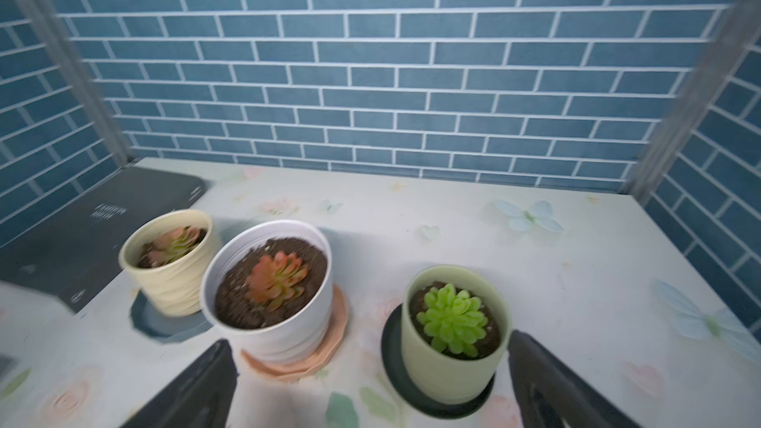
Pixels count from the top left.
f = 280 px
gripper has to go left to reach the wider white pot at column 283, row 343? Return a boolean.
True

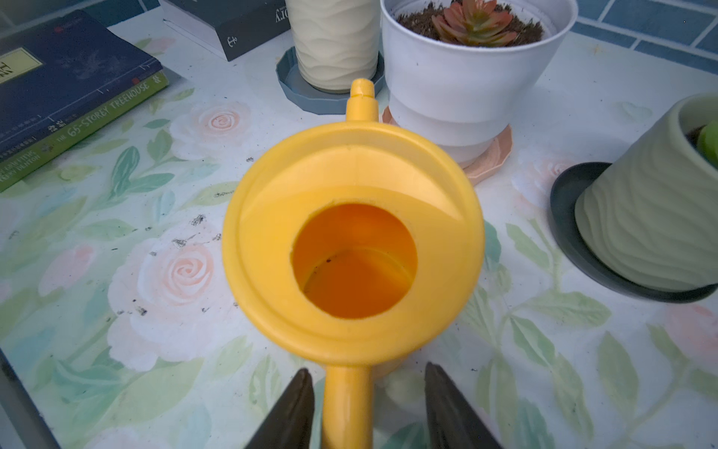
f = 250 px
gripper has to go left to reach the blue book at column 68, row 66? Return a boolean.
True

